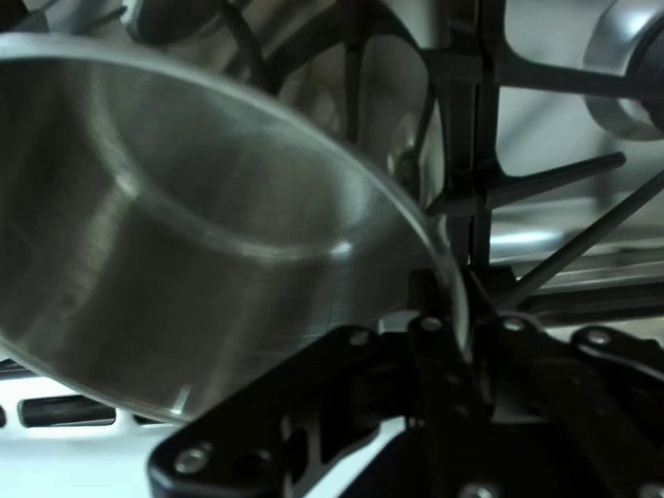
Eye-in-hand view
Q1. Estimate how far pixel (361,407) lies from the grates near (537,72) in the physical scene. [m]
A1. 0.176 meters

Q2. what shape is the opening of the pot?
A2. it's round, though it looks like an oval from this angle.

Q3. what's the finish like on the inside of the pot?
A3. smooth and shiny, with light streaks

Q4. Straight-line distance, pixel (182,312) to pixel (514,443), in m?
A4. 0.172 meters

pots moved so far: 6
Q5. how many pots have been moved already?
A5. 6 pots have been moved so far.

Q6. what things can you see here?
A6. a metal pot, stove grates, a burner, black gripper

